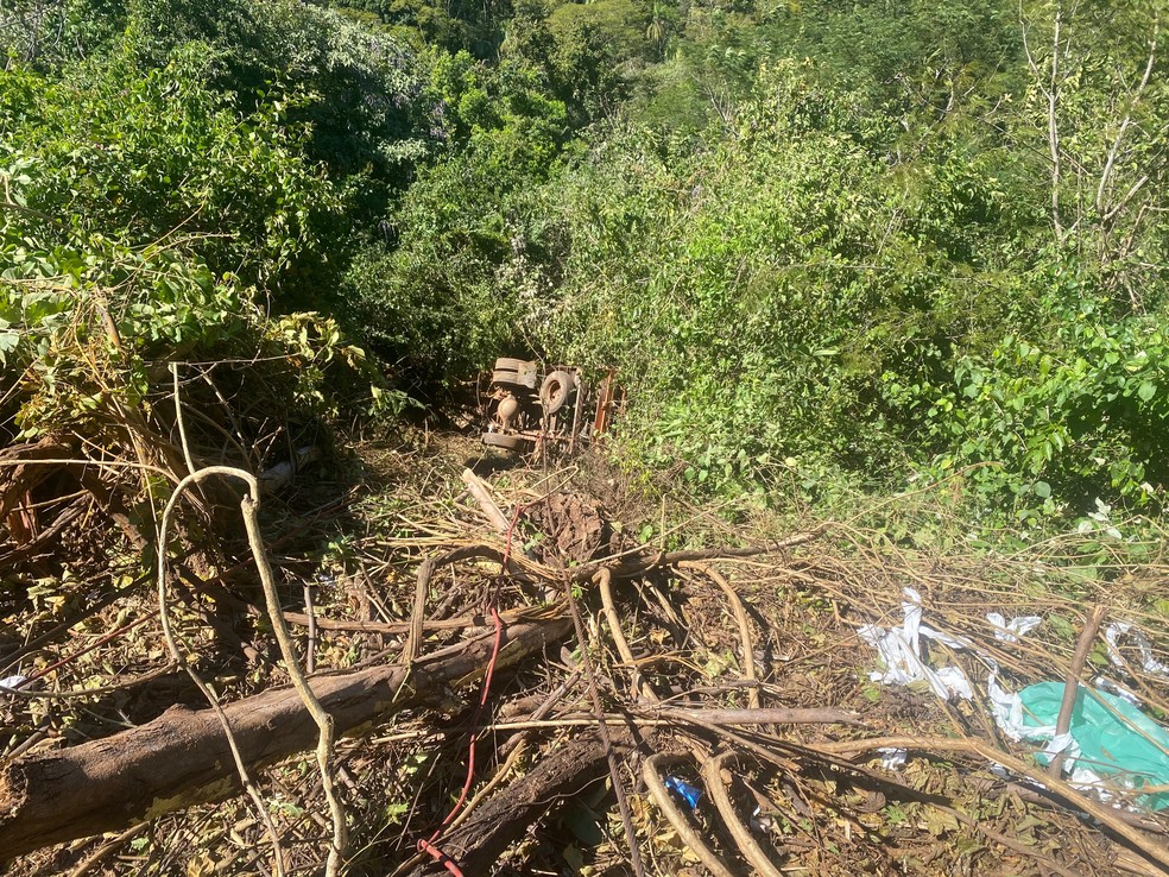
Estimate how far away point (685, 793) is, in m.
2.791
